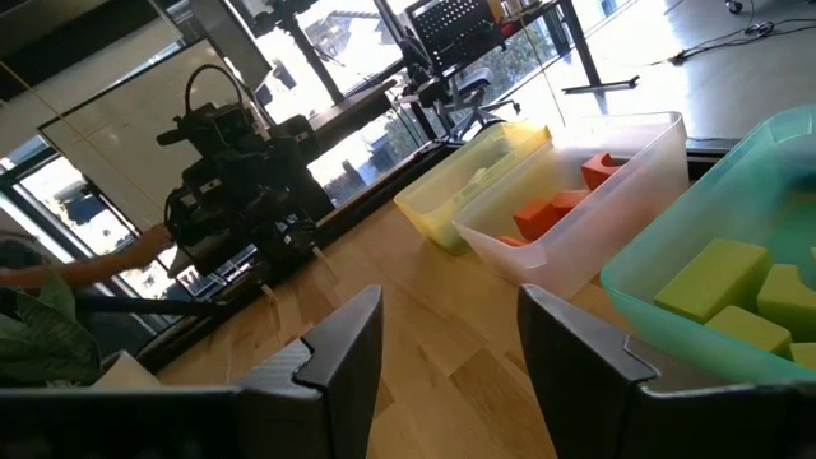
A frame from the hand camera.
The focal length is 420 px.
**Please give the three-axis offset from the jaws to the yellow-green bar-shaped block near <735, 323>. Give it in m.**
right: 0.153, then down: 0.062, then forward: 0.084

